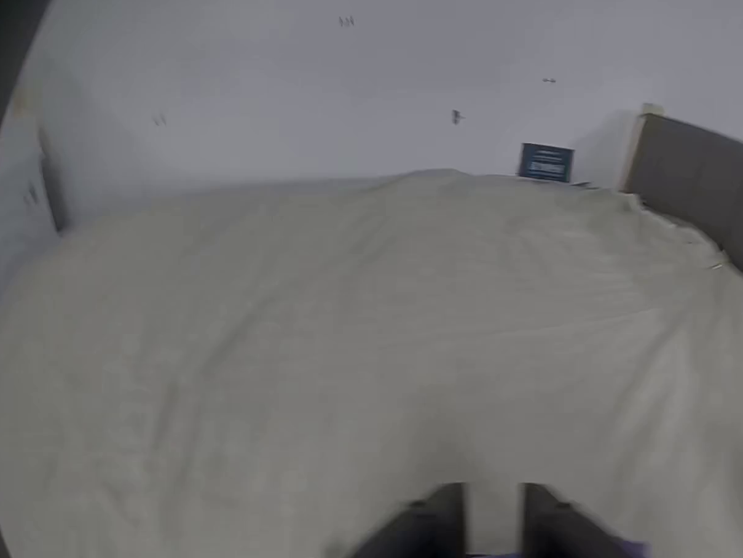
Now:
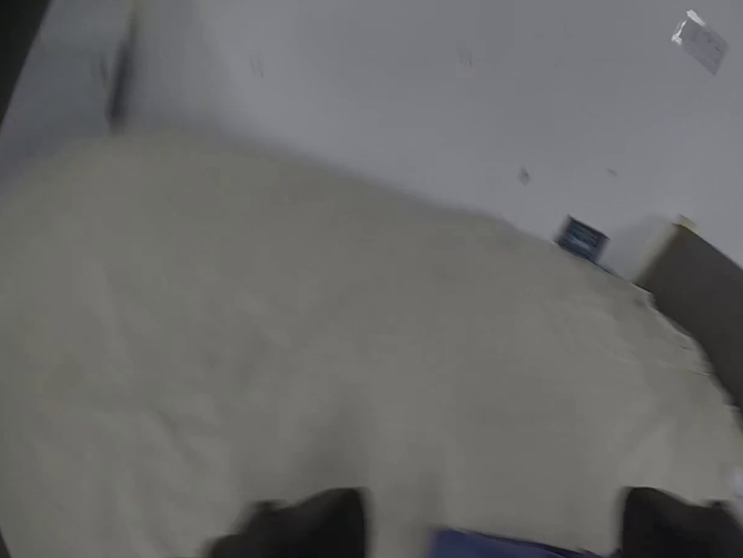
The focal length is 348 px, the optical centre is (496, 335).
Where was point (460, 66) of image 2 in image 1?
[346, 45]
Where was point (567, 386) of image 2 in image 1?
[527, 332]
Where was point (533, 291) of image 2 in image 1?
[484, 235]
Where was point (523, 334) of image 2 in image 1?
[466, 288]
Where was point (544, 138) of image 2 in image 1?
[462, 76]
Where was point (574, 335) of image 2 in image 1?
[538, 268]
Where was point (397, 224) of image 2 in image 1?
[323, 222]
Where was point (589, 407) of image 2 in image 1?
[561, 350]
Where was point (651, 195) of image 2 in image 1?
[604, 92]
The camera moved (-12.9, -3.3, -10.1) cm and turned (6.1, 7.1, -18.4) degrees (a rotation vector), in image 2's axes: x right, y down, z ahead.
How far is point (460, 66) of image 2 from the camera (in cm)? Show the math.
In image 1: (346, 45)
Lens distortion: too large to triangulate
Depth by eye ≈ 82.8 cm
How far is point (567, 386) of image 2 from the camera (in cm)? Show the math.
In image 1: (527, 332)
Lens distortion: small
Corrected for the turn = (527, 332) rotated by (-6.1, -7.1, 18.4) degrees = (478, 372)
Shift in x = 478 - 567 = -89 px
Pixels from centre = 478 - 496 = -18 px
Depth = (focal length · move right - pixels from centre · move ahead) / shift = (348 · (-12.9) - (-18) · (-10.1)) / (-89) = (-4489.2 - 181.8) / (-89) = -4671 / (-89) = 52.5 cm
